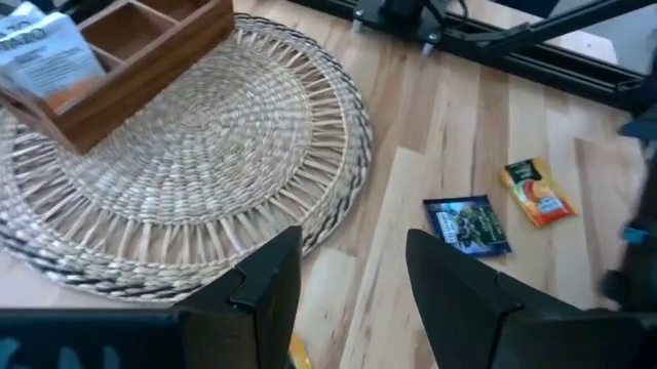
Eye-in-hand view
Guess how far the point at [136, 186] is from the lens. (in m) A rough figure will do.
I'd say 0.30 meters.
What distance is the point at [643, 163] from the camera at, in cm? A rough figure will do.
The depth is 43 centimeters.
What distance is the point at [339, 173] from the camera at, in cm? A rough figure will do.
I'd say 34 centimeters.
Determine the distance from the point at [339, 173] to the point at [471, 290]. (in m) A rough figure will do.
Estimated: 0.28 meters.
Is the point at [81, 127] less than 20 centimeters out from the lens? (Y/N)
N.
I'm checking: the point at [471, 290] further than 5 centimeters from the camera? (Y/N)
Y.
